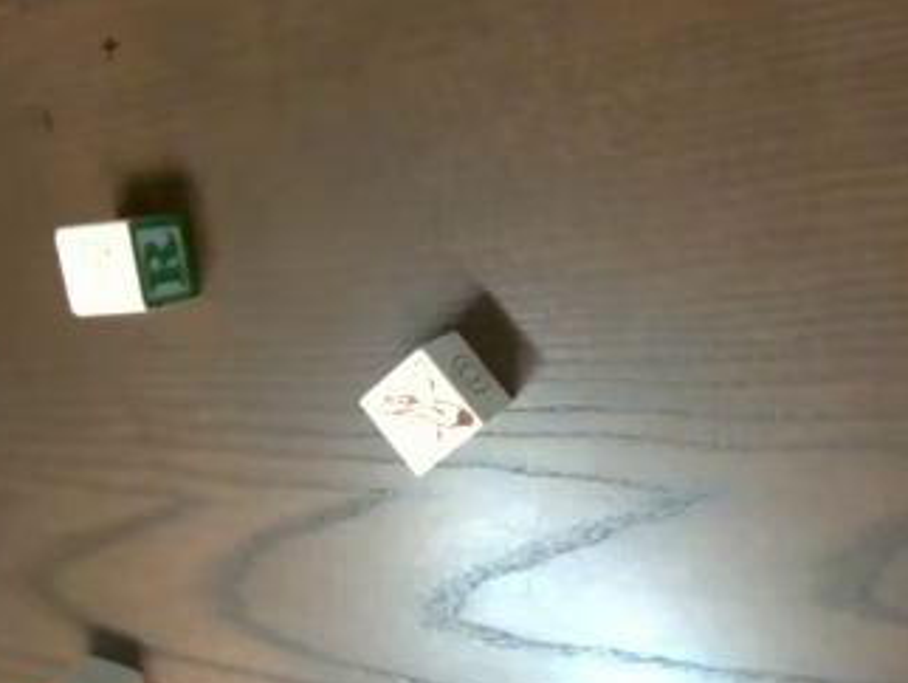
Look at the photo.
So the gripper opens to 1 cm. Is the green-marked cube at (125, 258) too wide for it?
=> Yep.
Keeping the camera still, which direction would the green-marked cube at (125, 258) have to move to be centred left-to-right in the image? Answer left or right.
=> Right.
